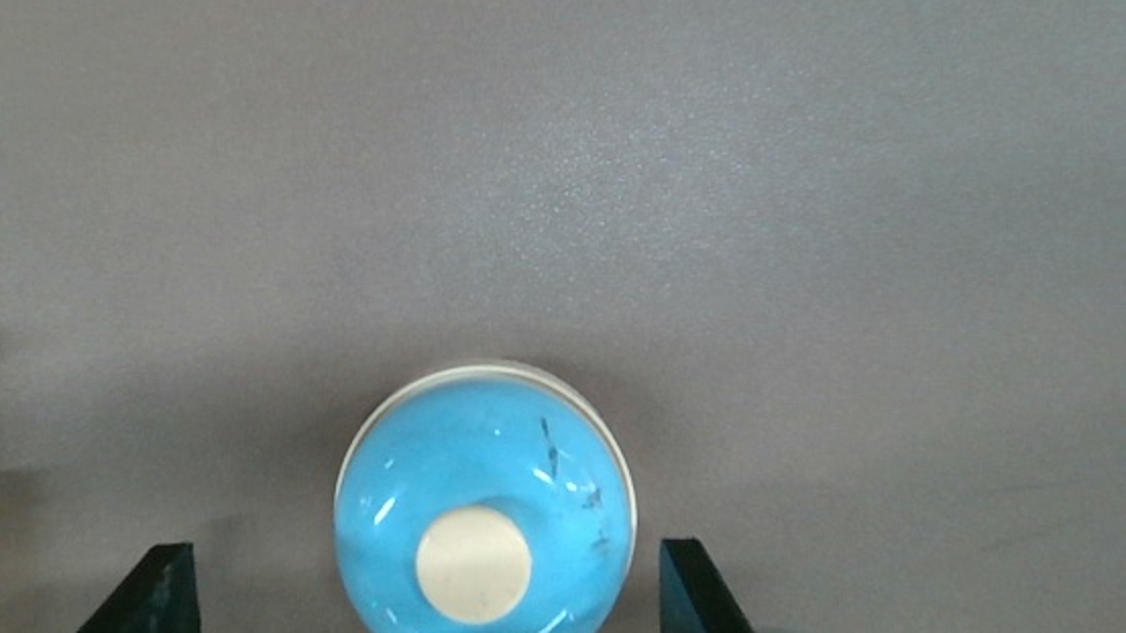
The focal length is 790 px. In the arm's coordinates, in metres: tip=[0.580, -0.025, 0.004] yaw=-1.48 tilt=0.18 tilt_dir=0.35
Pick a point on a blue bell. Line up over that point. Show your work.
Blue bell: pixel (485, 548)
Going straight down, the gripper lands at: (426, 556)
Error right in the image ≈ 0.014 m
Error up in the image ≈ 0.008 m
Image right, in the arm's axes = (cos(yaw), sin(yaw)) = (cos(-1.48), sin(-1.48)) = (0.091, -0.996)
Image up, in the arm's axes = (-sin(yaw), cos(yaw)) = (0.996, 0.091)
Move = error right × image right + error up × image up = 0.014 × (0.091, -0.996) + 0.008 × (0.996, 0.091) = (0.009, -0.013) m
Target = tip + move = (0.580, -0.025) + (0.009, -0.013) = (0.589, -0.038) m
Length of the move = √(0.009² + (-0.013)²) = 0.016 m
Lined up already (within 0.02 m)? 0.016 < 0.02, so yes
